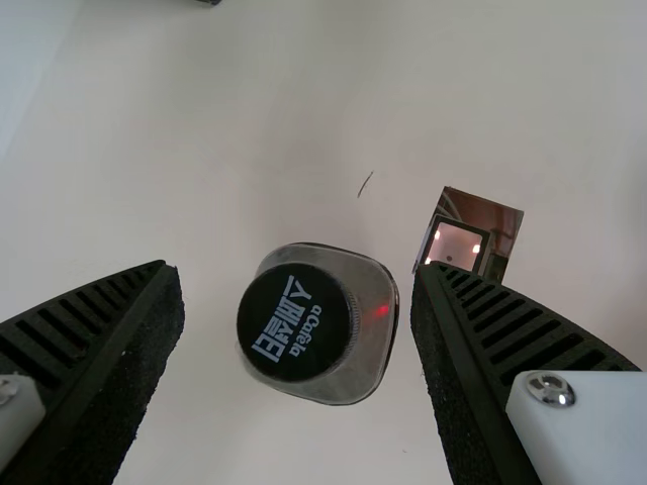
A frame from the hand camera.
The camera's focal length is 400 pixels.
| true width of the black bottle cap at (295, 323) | 3.8 centimeters |
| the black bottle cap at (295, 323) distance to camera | 12.6 centimeters |
